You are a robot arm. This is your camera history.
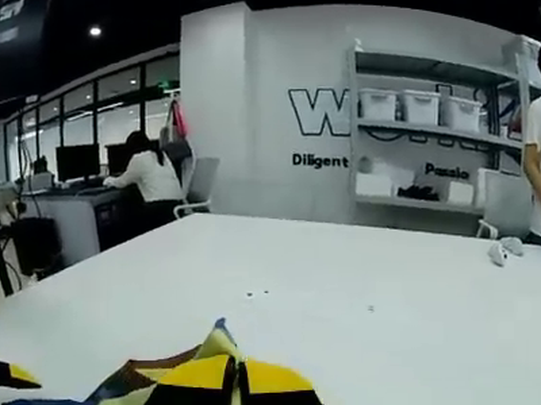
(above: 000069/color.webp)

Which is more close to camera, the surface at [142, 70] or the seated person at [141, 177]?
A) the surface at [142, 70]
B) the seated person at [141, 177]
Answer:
B) the seated person at [141, 177]
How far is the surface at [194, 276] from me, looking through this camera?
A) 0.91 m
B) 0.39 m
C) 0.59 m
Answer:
C) 0.59 m
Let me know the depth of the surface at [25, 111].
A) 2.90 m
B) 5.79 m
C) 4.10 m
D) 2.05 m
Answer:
C) 4.10 m
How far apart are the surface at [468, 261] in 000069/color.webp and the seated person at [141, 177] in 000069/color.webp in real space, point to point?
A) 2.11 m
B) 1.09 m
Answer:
A) 2.11 m
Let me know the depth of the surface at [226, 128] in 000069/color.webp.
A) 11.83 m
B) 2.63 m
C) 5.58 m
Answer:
B) 2.63 m
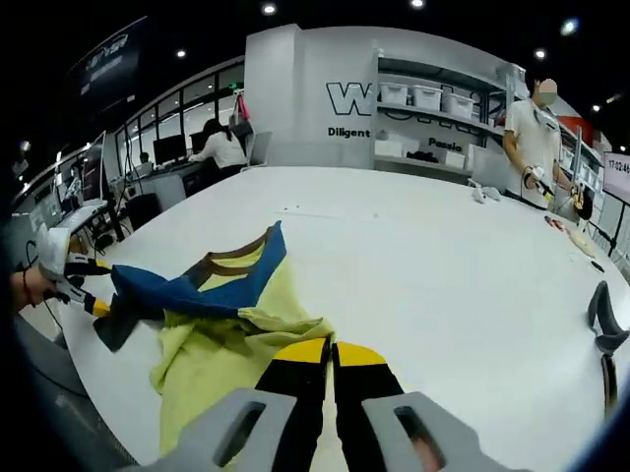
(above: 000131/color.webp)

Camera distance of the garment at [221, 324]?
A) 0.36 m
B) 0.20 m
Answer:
B) 0.20 m
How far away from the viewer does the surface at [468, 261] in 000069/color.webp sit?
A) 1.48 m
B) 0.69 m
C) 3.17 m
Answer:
B) 0.69 m
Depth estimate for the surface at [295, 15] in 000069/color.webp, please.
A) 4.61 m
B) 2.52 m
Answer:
B) 2.52 m
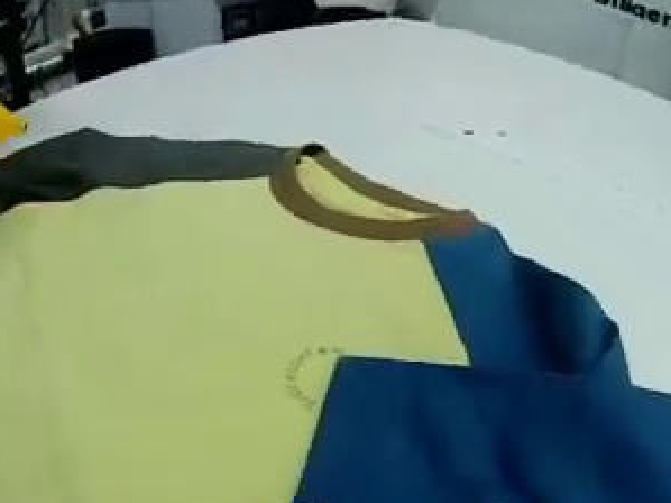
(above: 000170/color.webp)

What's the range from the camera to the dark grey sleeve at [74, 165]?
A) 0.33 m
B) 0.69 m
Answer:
A) 0.33 m
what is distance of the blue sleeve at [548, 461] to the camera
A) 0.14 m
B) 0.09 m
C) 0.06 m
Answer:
A) 0.14 m
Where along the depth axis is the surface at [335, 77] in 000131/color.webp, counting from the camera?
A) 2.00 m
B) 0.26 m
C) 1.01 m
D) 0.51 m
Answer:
A) 2.00 m
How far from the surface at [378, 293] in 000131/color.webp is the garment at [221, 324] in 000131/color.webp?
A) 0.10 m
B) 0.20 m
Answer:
B) 0.20 m
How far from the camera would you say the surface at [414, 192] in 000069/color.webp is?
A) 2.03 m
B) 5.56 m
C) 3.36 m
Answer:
A) 2.03 m
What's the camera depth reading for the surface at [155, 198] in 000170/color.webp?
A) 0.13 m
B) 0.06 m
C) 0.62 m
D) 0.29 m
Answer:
D) 0.29 m
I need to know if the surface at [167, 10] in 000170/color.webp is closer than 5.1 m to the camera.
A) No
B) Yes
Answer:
B) Yes
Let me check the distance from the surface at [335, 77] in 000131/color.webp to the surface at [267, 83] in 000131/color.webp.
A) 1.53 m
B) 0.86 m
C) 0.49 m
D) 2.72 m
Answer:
B) 0.86 m
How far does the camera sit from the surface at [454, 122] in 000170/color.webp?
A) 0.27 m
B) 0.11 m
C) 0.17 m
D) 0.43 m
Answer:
D) 0.43 m
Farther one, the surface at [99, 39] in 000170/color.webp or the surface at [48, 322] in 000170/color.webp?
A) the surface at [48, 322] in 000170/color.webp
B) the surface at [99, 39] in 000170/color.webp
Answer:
B) the surface at [99, 39] in 000170/color.webp
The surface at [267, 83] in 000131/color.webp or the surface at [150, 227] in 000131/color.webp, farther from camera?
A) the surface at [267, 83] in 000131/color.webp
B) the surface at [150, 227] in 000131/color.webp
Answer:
A) the surface at [267, 83] in 000131/color.webp
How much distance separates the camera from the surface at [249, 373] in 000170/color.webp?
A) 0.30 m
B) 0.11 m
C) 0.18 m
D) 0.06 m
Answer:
C) 0.18 m
